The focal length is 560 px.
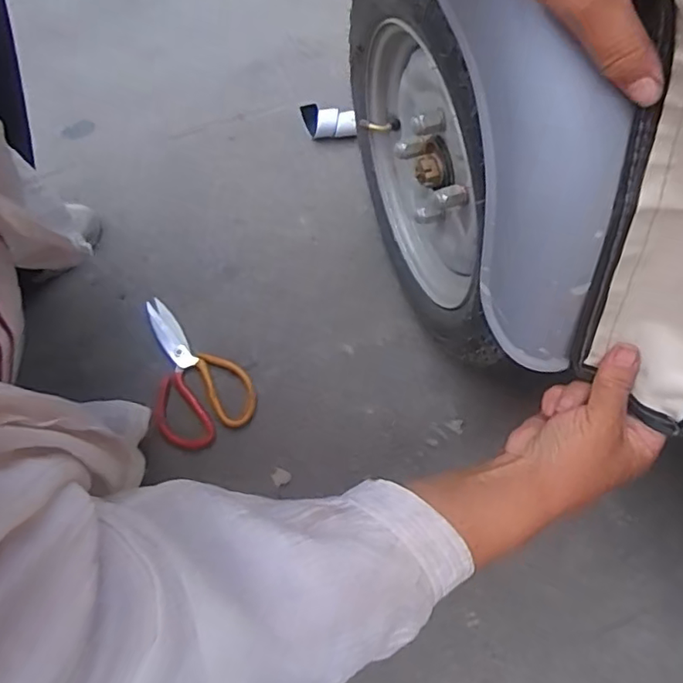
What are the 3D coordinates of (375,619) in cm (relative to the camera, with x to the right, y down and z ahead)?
(2.0, 16.2, 32.8)

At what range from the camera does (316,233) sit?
2.649 ft

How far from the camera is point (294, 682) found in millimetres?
308

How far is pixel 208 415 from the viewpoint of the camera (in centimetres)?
69.1

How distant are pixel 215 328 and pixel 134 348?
0.112 meters

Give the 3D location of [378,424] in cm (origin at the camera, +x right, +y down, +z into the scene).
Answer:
(4.5, 10.2, 68.6)

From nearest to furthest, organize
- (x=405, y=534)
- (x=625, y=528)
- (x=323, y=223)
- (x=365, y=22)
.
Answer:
1. (x=405, y=534)
2. (x=365, y=22)
3. (x=625, y=528)
4. (x=323, y=223)

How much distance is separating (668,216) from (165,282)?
0.623 m

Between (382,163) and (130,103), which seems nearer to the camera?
(382,163)

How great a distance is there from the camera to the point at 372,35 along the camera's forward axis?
1.883ft

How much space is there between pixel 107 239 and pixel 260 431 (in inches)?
14.64

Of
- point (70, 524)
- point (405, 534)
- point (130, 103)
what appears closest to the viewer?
point (70, 524)

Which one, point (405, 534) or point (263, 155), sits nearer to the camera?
point (405, 534)

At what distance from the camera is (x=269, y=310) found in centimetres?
76.2

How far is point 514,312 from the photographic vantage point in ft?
1.347

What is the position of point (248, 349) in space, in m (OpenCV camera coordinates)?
(-0.121, 0.011, 0.732)

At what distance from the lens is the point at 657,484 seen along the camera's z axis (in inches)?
25.79

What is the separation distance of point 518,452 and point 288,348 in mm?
395

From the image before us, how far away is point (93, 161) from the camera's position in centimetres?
89.0

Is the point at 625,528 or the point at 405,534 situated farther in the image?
the point at 625,528

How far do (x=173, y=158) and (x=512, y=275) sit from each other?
2.213ft

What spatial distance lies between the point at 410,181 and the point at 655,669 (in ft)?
1.934

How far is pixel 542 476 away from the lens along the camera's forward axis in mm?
372
